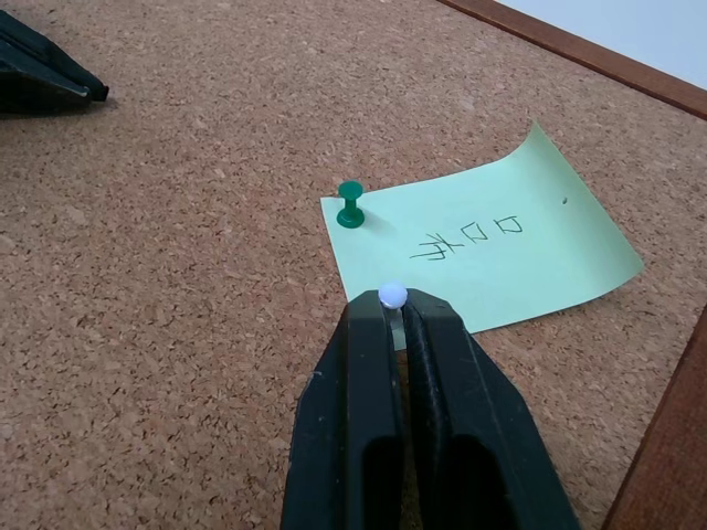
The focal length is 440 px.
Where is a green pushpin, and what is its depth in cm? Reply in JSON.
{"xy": [351, 205], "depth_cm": 11.5}
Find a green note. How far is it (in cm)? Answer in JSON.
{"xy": [487, 250], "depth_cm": 11.7}
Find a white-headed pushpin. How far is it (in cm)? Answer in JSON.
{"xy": [391, 294], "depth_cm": 9.4}
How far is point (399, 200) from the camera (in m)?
0.13
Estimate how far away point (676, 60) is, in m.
0.20
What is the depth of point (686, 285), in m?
0.12
